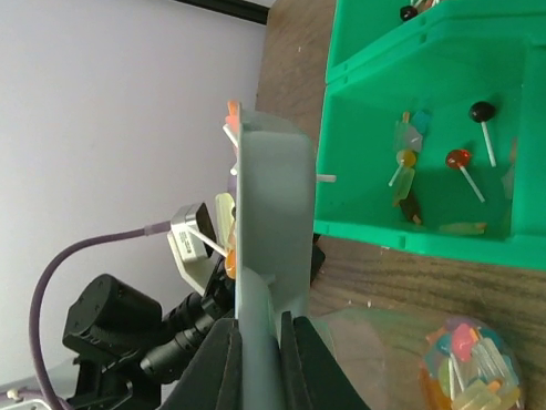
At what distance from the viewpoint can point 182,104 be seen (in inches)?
34.42

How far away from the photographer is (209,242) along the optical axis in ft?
1.21

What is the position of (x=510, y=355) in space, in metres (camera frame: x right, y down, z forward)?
(0.129, 0.082, 0.243)

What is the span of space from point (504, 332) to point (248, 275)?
0.702 ft

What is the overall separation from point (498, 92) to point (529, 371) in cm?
16.7

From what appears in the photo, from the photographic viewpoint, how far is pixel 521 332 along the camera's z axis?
24.9cm

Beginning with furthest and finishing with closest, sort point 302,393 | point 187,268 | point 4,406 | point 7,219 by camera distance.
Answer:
1. point 7,219
2. point 4,406
3. point 187,268
4. point 302,393

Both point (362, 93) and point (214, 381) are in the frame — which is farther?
point (362, 93)

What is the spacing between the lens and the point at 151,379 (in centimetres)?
40.8

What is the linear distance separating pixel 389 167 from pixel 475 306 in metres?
0.13

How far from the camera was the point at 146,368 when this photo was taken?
1.303 ft

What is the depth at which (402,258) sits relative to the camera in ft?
1.17

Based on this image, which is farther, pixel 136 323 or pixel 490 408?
pixel 136 323

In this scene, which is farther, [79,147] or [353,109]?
[79,147]

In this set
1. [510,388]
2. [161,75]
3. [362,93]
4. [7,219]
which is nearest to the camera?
[510,388]

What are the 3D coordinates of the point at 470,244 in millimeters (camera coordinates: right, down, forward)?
(93, 18, 209)

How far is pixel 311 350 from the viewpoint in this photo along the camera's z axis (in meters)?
0.07

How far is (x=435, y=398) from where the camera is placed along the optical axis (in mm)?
278

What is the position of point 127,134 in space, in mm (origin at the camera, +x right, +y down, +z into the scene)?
(-287, -139, 838)

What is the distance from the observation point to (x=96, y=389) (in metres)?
0.41

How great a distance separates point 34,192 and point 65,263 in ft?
0.47

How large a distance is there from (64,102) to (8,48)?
0.14 metres

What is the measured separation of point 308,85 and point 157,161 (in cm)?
38.2
